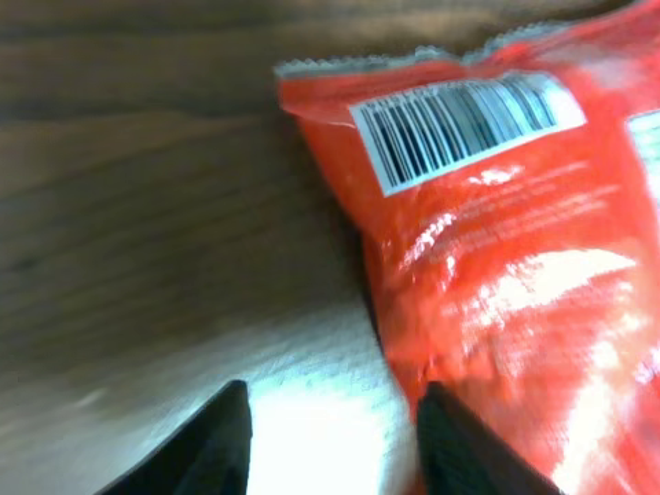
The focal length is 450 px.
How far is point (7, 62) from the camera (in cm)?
9.3
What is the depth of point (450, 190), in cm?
8.6
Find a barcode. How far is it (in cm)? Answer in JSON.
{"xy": [439, 125], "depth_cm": 8.5}
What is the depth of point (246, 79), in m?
0.105
